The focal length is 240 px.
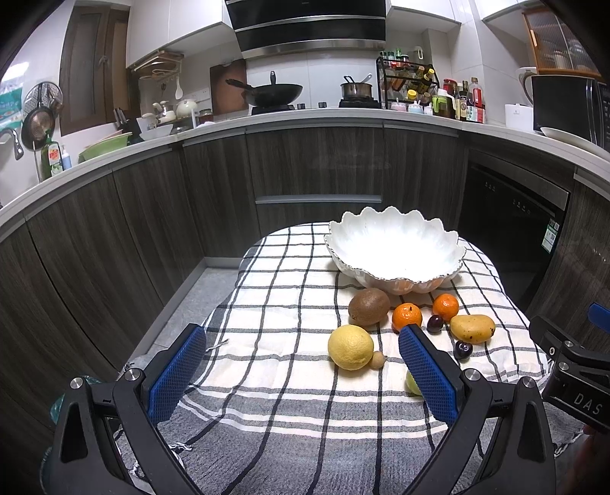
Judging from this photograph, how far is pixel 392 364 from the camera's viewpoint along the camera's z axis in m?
0.273

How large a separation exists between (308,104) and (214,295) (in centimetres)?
127.7

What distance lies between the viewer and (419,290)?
0.345 metres

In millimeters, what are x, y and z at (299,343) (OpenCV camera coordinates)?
(-3, 120, 321)

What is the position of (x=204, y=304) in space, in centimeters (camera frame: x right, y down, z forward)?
(-49.6, 22.8, 110.5)

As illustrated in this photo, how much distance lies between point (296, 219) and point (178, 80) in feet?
4.548

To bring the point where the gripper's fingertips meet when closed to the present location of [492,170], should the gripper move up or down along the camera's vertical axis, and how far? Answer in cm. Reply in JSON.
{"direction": "up", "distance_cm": 35.9}

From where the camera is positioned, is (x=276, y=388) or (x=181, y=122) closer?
(x=276, y=388)

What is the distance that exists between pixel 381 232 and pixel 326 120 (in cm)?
58.9

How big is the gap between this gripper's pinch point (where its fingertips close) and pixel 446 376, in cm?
8.4

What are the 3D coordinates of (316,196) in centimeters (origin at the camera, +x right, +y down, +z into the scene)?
(6.5, -28.4, 103.4)

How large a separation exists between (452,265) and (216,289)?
111.3 centimetres

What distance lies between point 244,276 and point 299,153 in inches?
26.88

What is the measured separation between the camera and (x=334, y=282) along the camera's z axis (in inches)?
17.16

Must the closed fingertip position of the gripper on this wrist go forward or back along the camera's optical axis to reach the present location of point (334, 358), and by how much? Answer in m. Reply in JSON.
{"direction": "forward", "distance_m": 0.131}

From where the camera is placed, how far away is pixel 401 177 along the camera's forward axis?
3.012 ft

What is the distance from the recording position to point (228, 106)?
1.279 metres

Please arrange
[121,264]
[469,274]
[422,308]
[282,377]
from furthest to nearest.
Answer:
1. [121,264]
2. [469,274]
3. [422,308]
4. [282,377]

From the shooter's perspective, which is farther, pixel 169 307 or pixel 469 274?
pixel 169 307

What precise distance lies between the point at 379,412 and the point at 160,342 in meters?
1.014

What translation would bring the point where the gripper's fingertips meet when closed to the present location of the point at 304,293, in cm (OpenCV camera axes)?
(0.3, 2.6, 28.4)

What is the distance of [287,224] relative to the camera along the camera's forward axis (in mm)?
1132

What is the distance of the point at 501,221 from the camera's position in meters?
0.592

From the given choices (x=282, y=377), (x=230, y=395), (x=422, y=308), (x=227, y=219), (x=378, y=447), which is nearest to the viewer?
(x=378, y=447)

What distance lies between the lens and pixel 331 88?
1.176 meters

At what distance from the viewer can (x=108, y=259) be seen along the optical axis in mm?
626
